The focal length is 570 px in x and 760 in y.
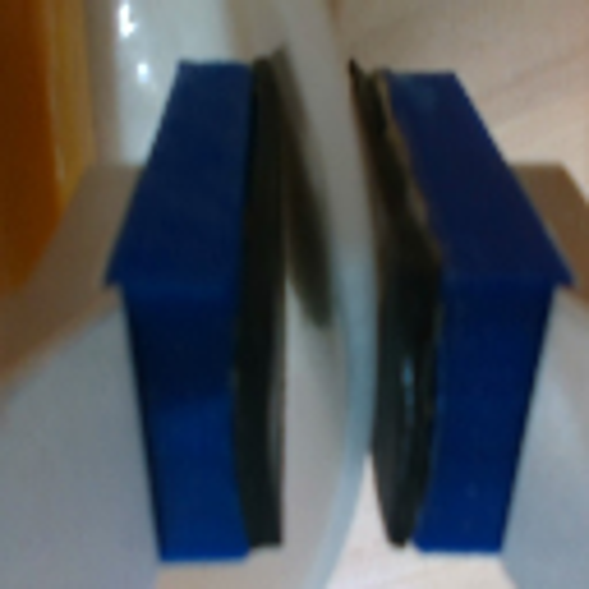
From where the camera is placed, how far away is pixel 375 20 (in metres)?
0.100

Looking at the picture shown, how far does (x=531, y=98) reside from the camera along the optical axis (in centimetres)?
10.8

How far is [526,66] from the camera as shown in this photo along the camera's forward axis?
0.105 meters

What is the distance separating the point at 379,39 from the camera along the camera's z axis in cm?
10.1

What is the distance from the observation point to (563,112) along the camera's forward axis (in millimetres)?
110

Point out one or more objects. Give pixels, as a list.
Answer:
- bowl (329, 140)

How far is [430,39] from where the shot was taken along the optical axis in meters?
0.102

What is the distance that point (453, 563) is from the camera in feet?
0.585
